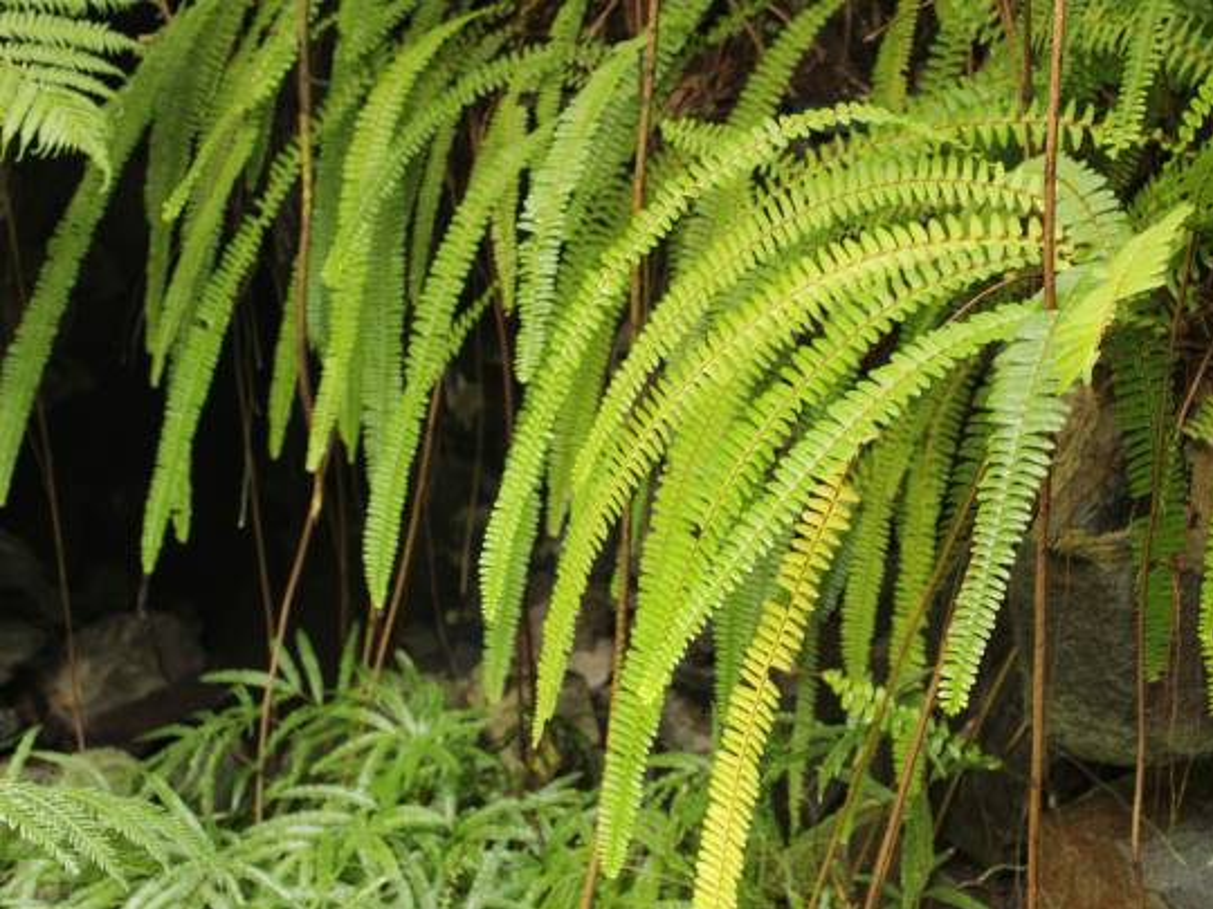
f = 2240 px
> What is the depth value of the rock at pixel (122, 667), in m? Number only.
3.06
> Say the depth of the fern stem at pixel (281, 634). Use m. Number only.
2.28
> Length of the rock at pixel (122, 667) (longest side), in m? Number only.
0.22
